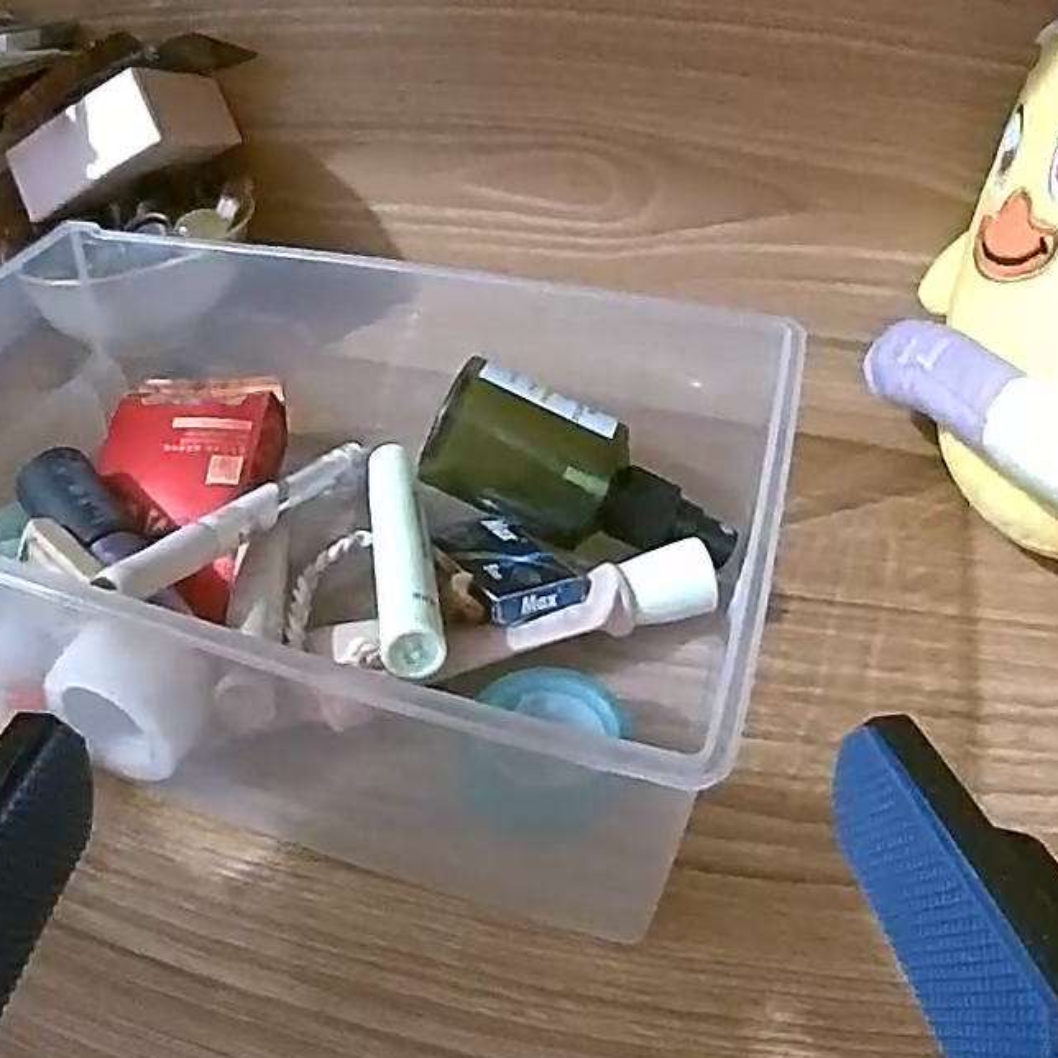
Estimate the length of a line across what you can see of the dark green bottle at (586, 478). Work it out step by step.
Actual size ~ 3.9 cm
Endpoints: (555, 543), (616, 420)
Size in the image = sqrt((616 - 555)**2 + (543 - 420)**2) = 137 px
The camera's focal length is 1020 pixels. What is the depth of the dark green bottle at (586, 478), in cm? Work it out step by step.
Depth = focal length * actual size / size in the image = 1020 * 3.9 / 137 = 29.0 cm
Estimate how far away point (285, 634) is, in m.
0.264
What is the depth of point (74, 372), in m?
0.354
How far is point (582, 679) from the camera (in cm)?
24.0
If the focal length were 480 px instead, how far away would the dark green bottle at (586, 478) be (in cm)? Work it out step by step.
Depth = focal length * actual size / size in the image = 480 * 3.9 / 137 = 13.7 cm
